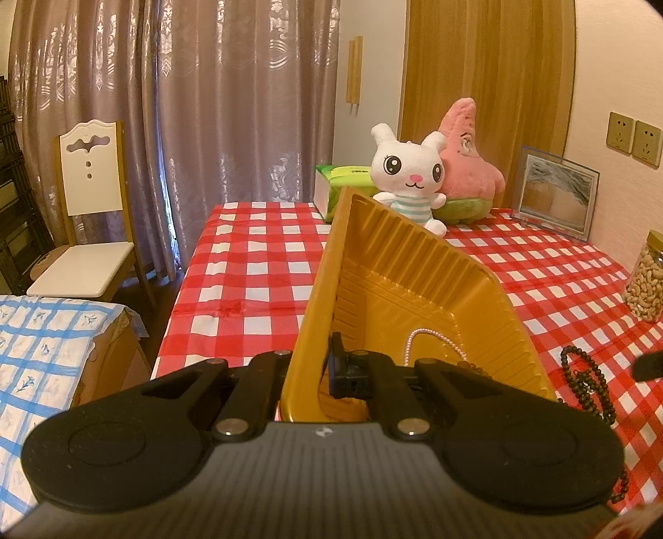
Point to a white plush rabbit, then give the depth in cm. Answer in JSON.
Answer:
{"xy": [410, 178], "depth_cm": 44.1}

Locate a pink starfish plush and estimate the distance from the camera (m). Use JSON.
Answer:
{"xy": [468, 166], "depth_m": 0.497}

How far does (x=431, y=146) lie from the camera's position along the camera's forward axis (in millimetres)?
456

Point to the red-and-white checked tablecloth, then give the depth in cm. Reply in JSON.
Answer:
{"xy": [257, 265], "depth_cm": 39.9}

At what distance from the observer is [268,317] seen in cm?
31.6

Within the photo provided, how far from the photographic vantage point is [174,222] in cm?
143.9

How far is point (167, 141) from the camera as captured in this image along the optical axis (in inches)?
48.49

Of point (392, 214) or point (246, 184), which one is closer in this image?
point (392, 214)

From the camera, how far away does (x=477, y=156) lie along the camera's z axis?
1.701ft

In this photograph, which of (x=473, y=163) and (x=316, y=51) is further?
(x=316, y=51)

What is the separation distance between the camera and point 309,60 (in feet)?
3.813

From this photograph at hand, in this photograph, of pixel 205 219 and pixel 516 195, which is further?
pixel 205 219

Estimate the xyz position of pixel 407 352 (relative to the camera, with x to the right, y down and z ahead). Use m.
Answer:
(0.071, 0.077, 0.249)

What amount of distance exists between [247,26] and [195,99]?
0.412 metres

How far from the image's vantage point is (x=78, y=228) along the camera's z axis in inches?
50.83

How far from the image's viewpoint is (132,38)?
90.8cm

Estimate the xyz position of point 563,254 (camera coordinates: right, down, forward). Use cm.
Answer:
(49.1, -1.7, 49.3)

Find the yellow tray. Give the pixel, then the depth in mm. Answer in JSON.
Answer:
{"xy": [419, 282], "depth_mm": 332}

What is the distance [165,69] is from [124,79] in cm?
21.1

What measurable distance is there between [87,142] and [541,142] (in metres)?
1.574

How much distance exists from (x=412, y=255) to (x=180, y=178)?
52.90 inches
